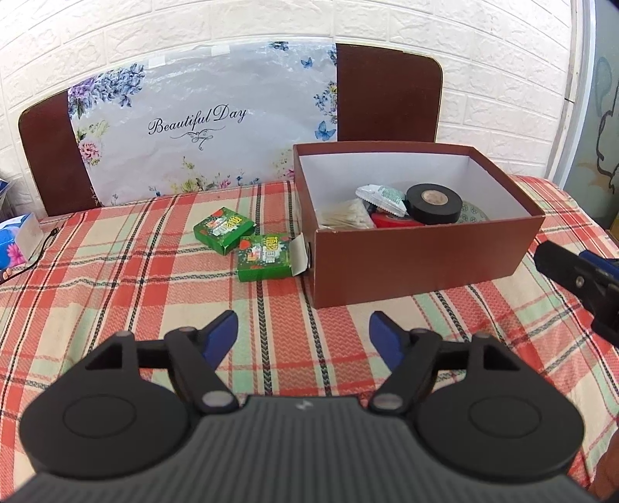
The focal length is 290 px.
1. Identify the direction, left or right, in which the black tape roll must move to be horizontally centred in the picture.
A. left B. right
A
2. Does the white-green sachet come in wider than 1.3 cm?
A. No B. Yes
B
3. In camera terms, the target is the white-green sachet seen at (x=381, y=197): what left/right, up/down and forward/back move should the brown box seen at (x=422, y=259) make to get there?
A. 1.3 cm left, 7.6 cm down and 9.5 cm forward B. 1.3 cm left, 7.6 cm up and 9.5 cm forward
B
